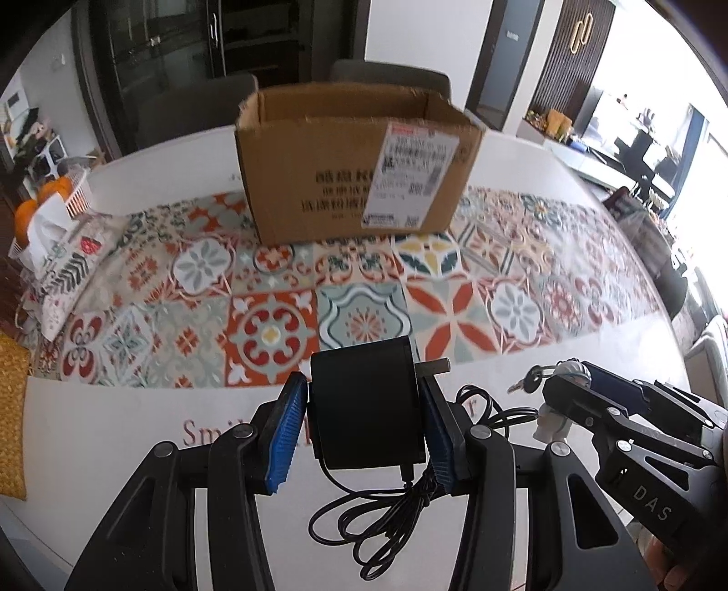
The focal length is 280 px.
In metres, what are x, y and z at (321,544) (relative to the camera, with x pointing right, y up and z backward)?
(-0.033, -0.194, -0.169)

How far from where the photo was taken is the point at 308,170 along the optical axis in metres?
0.231

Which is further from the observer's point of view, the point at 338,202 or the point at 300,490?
the point at 338,202

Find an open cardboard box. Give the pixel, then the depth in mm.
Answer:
(355, 167), 238 mm

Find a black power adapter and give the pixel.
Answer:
(366,404)

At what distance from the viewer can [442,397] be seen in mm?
95

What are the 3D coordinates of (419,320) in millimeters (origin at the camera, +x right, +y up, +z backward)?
(60, -11, -281)

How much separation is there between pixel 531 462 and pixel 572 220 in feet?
1.866

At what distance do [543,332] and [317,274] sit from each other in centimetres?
27.7

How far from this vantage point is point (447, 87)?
61.4cm

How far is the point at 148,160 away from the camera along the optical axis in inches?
17.06

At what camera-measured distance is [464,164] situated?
25.0 centimetres

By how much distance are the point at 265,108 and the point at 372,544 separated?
0.481m

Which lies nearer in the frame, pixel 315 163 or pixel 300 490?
pixel 300 490

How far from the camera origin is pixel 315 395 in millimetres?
105

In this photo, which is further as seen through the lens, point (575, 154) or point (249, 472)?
point (575, 154)

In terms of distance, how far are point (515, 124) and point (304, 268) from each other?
2964mm

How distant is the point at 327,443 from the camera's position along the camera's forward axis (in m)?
0.101

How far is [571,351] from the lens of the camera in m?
0.276
